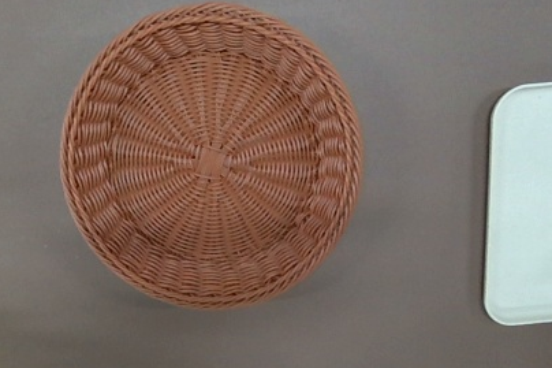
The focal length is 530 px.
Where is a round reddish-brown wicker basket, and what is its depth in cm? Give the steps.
Pixel: (209, 156)
Endpoints: (104, 49), (318, 263)
Size in pixels = sqrt((318 - 104)**2 + (263 - 49)**2) = 303 px
True size ~ 29.1 cm
Depth = focal length * true size / size in pixels = 530 * 29.1 / 303 = 50.9 cm
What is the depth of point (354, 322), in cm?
61.9
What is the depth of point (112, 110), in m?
0.534
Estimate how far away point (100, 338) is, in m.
0.627
